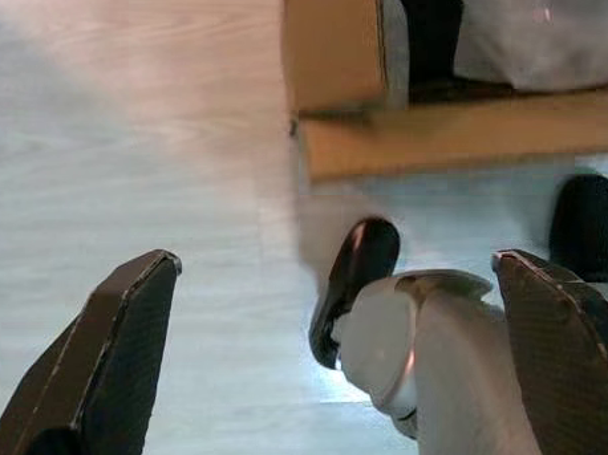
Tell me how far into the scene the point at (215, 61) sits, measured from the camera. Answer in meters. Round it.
0.64 m

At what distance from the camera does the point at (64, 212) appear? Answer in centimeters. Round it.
66 cm

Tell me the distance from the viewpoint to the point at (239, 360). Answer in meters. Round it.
0.67 m

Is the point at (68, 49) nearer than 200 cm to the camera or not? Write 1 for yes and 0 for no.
1

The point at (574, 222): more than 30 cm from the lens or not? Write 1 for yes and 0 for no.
1

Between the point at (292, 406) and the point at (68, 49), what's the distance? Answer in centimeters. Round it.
52 cm

